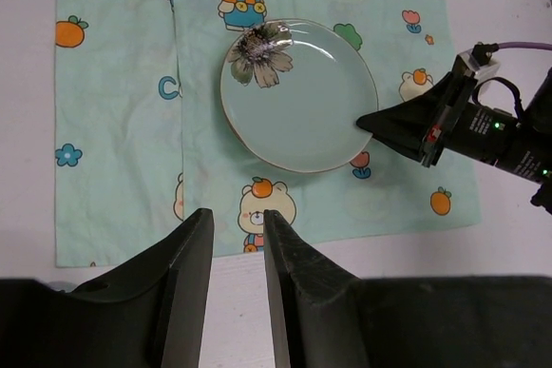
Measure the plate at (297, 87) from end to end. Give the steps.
True size ≈ 19.0 cm
Edges: (221, 76), (370, 113)
Size in the image = √((370 - 221)² + (113 - 76)²) = 154 px
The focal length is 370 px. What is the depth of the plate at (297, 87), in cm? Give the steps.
Distance from the camera = focal length × true size / size in the image = 370 × 19.0 / 154 = 45.6 cm
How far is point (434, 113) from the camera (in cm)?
41.0
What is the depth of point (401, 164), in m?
0.513
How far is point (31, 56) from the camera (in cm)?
39.1
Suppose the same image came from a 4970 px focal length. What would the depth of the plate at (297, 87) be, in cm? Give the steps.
Distance from the camera = focal length × true size / size in the image = 4970 × 19.0 / 154 = 613.2 cm
